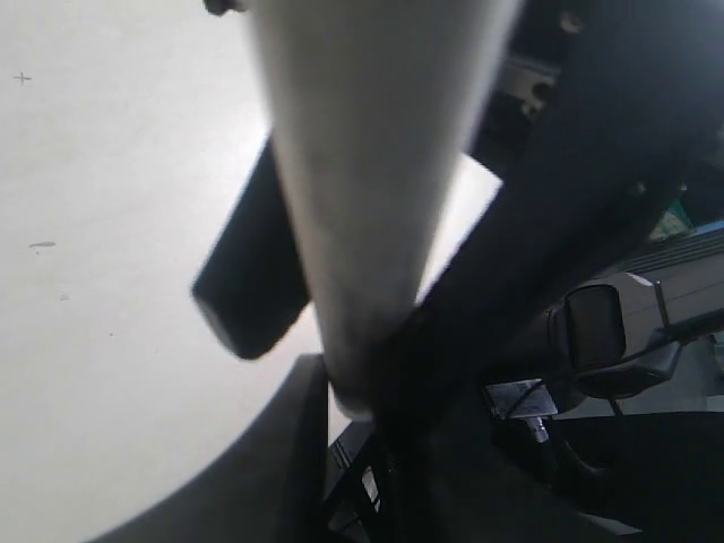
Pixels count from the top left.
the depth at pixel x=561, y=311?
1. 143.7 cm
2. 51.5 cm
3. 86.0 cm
2. 51.5 cm
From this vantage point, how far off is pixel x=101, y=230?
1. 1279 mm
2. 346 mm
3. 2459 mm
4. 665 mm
2. 346 mm
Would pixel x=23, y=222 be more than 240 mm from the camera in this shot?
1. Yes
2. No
1. Yes
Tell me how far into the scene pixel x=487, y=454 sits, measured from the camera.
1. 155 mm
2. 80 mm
2. 80 mm
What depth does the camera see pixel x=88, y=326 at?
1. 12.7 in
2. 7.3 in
1. 12.7 in
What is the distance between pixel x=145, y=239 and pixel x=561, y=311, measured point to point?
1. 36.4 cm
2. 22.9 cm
1. 36.4 cm
